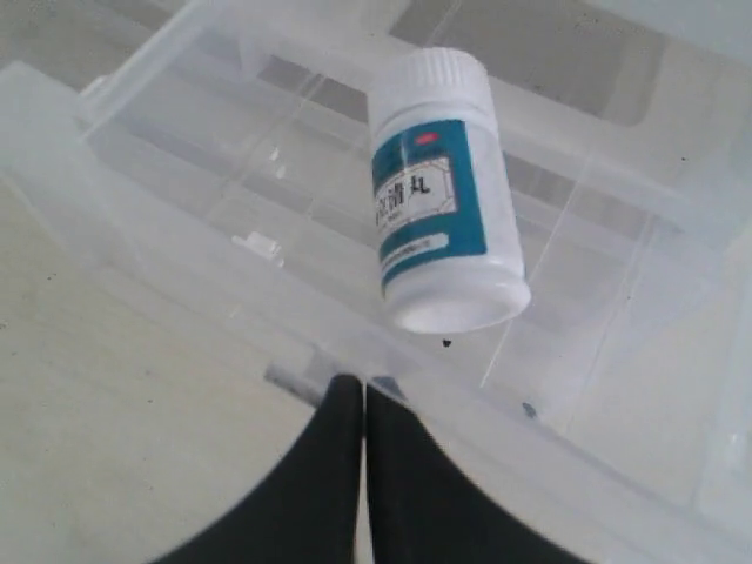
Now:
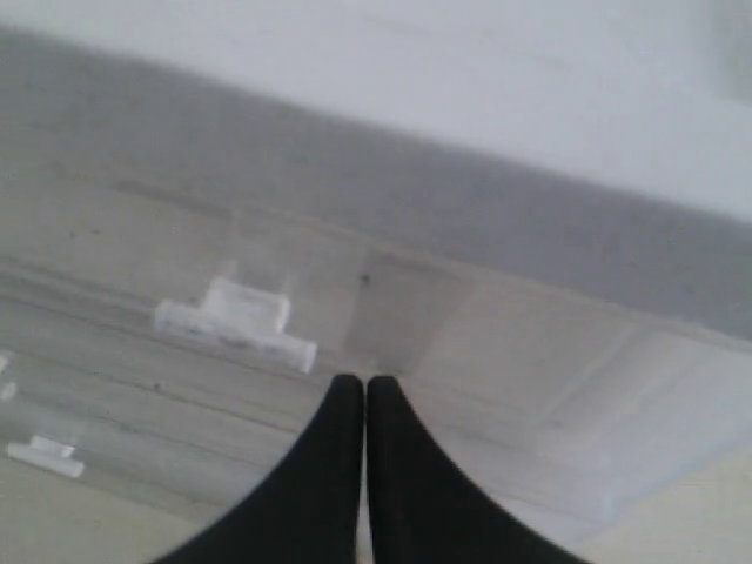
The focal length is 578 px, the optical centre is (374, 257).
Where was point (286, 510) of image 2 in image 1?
on the gripper
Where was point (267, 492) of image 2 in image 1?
on the gripper
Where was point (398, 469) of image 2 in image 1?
on the gripper
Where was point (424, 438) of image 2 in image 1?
on the gripper
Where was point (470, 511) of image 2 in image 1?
on the gripper
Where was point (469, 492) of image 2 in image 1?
on the gripper
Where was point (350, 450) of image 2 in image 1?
on the gripper
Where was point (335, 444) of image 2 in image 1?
on the gripper
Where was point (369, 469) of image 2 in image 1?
on the gripper
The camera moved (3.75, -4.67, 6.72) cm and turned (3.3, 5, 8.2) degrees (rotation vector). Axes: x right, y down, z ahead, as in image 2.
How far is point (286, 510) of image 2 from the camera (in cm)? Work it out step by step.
In image 1: it moves with the camera, so can't triangulate
Depth ≈ 7.0 cm
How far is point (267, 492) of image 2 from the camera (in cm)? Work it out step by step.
In image 1: it moves with the camera, so can't triangulate
Depth ≈ 7.3 cm
